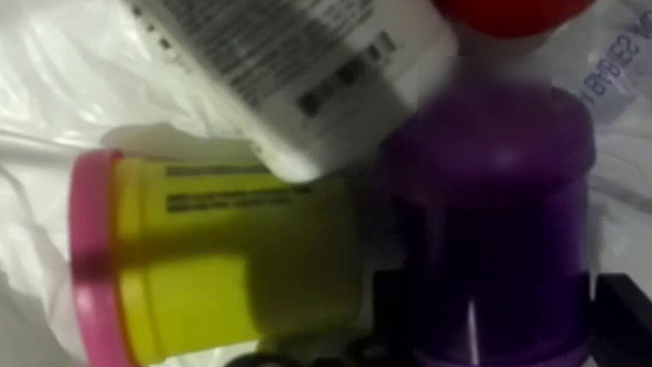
The camera depth at the purple tub at (493,240) is 13.4 centimeters.
Point (633,131) is more remote from the camera than point (420,124) by 2.6 centimeters.
The z-distance from the camera to point (643,211) is 16.8 centimeters.
Looking through the camera, point (133,294) is about 13.7 centimeters away.
From the purple tub at (493,240) to point (633,131) it is 5.4 centimeters.
As the crow flies, point (643,211) to point (133,294) is 12.2 centimeters.
